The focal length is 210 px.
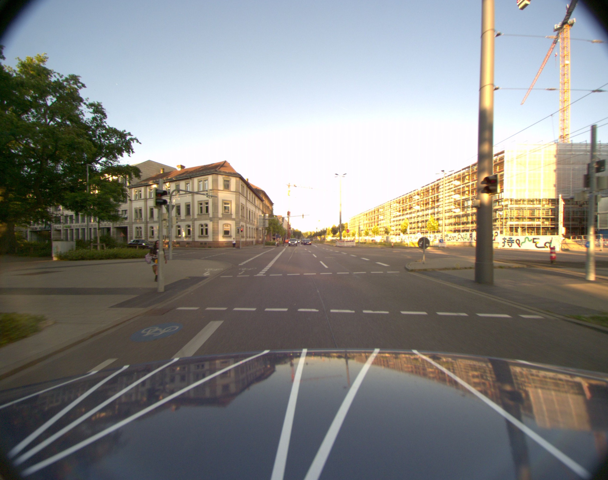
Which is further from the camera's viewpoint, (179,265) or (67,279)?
(179,265)

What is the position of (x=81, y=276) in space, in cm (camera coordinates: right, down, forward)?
(-975, 148, 929)

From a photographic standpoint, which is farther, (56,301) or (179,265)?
(179,265)

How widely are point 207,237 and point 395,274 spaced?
32.7 metres

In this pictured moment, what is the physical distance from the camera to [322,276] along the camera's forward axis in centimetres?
920

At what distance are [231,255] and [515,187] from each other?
191ft

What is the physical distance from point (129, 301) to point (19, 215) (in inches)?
1084

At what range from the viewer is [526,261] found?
507 inches

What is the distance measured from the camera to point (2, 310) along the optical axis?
5008mm

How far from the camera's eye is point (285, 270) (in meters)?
11.0

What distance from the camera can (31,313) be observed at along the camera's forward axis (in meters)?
4.90

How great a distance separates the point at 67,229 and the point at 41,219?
44.7 metres

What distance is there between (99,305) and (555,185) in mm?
71462

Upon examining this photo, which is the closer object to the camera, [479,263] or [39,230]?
[479,263]

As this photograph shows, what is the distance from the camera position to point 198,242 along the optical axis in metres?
35.8

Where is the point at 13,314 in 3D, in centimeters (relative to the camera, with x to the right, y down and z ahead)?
(-652, 162, 478)

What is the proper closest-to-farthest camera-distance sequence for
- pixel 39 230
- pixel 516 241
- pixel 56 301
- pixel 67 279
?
1. pixel 56 301
2. pixel 67 279
3. pixel 516 241
4. pixel 39 230

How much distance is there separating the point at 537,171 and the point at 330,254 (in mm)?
54957

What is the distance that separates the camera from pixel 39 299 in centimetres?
586

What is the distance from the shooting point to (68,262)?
1431cm

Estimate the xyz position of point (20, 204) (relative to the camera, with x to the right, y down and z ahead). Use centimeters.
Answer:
(-2966, -390, 2223)

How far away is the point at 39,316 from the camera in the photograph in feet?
15.5

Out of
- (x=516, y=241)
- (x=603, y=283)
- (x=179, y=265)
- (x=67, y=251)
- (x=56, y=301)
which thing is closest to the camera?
(x=56, y=301)
